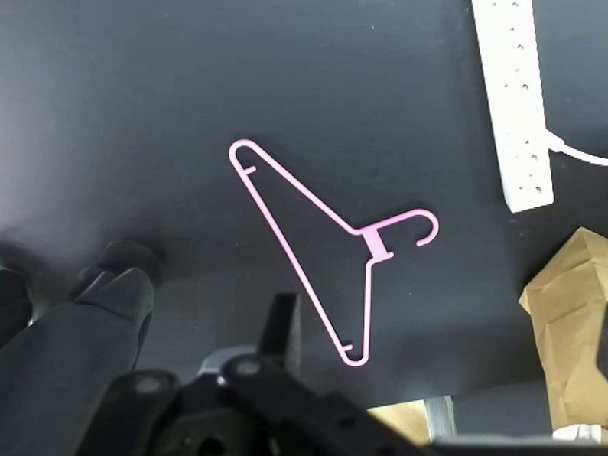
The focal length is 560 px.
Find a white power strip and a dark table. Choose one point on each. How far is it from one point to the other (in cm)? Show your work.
White power strip: at (517, 100), depth ~ 61.2 cm
Dark table: at (123, 131), depth ~ 65.6 cm
Gap across the image ~ 44.8 cm
Depth gap = 65.6 - 61.2 = 4.4 cm
Straight-line distance = sqrt(gap across the image**2 + depth gap**2) = sqrt(44.8**2 + 4.4**2) = 45.0 cm
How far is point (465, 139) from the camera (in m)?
0.66
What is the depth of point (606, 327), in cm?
15.8
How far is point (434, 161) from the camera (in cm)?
67.5
